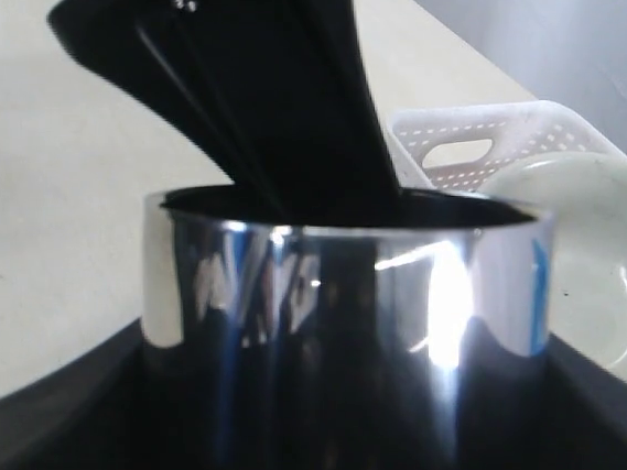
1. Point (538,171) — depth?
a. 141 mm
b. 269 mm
b.
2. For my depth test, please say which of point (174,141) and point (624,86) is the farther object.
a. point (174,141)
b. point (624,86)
b.
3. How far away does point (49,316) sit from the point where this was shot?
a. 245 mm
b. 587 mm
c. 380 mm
a.
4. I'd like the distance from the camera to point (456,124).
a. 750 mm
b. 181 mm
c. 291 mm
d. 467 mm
c.
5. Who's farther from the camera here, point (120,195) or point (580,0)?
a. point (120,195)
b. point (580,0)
b.
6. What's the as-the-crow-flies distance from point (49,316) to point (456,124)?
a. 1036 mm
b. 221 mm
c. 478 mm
b.
